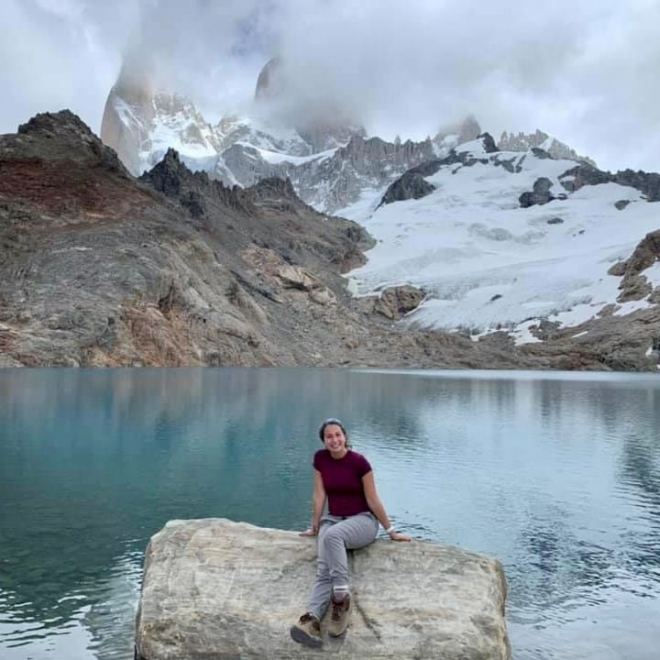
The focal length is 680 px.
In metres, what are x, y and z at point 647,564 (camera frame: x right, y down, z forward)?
(4.83, 3.56, 10.34)

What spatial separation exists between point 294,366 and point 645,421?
51573mm

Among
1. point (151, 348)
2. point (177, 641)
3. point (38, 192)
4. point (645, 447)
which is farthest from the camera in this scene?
point (38, 192)

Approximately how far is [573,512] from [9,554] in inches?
396

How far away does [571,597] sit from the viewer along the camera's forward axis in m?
8.80

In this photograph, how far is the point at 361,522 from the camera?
6438 millimetres

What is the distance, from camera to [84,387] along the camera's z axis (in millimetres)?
35312

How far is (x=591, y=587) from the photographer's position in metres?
9.23

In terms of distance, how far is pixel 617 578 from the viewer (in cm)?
963

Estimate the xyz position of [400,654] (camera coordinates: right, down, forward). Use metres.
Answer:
(0.57, 2.65, 5.56)

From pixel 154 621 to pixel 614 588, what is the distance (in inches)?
254

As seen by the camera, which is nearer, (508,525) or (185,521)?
(185,521)

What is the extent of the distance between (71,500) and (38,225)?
6349 cm

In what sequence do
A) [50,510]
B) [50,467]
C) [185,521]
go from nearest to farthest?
[185,521] < [50,510] < [50,467]

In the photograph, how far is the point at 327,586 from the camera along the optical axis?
5.87 m

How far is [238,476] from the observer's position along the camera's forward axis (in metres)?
15.5

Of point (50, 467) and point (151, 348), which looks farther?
point (151, 348)

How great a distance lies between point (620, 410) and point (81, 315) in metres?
43.6

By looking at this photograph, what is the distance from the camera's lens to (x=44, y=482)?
13977 millimetres

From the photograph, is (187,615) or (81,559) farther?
(81,559)

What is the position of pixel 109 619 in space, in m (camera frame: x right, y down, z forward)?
(-2.43, 3.18, 7.49)

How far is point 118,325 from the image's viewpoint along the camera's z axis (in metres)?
60.1

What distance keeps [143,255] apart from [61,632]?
2524 inches
